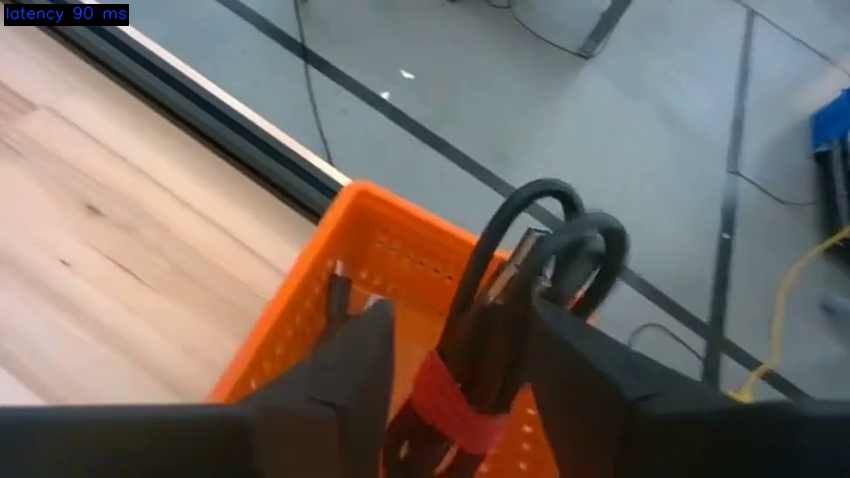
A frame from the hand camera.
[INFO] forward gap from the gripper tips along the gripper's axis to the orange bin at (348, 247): 0.079 meters
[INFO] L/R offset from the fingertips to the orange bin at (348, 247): left 0.043 meters
